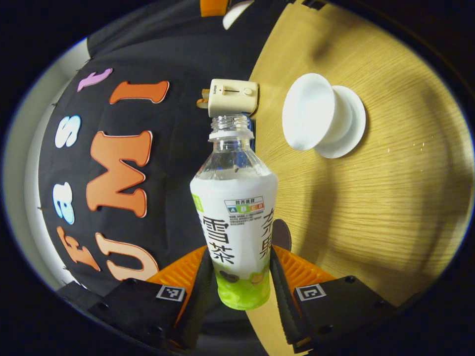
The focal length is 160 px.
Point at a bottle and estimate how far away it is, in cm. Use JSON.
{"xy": [235, 182], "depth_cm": 8.9}
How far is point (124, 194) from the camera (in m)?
0.48
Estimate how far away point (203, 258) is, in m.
0.12
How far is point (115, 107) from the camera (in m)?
0.44
